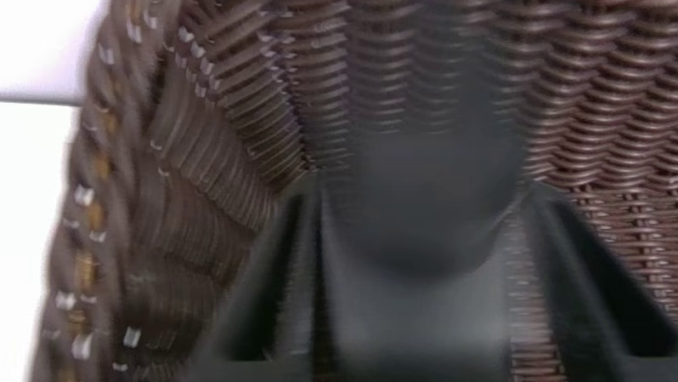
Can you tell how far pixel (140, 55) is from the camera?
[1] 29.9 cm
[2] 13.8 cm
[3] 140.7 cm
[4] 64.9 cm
2
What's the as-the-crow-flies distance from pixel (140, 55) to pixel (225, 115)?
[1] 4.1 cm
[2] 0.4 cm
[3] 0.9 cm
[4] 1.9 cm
1
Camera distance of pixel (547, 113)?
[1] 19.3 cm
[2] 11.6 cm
1
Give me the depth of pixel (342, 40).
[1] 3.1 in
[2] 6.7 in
2
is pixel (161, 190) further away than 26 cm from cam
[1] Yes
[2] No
2
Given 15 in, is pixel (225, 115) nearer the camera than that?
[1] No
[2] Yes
2
